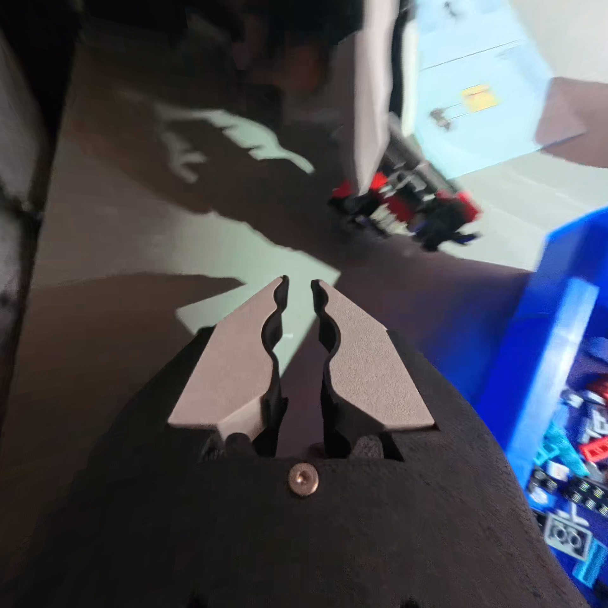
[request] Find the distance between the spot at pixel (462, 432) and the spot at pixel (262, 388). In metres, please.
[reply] approximately 0.053 metres
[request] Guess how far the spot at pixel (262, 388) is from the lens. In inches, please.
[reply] approximately 2.9 inches
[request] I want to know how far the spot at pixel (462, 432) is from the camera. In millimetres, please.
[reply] approximately 64 millimetres
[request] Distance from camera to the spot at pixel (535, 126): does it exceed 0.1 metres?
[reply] yes
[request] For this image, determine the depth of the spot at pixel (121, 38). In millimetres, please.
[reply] approximately 213 millimetres
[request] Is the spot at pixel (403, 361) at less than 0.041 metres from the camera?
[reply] no
